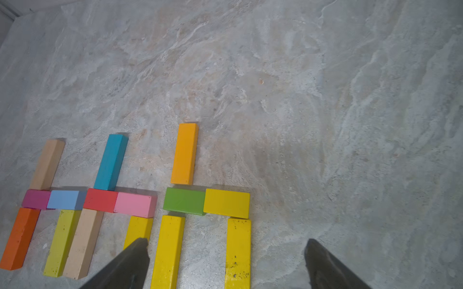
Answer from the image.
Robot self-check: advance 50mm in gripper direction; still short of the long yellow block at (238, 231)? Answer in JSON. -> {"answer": true}
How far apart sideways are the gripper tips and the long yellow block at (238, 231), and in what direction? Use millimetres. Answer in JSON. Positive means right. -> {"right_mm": 17}
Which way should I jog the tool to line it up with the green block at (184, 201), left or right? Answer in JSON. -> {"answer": "left"}
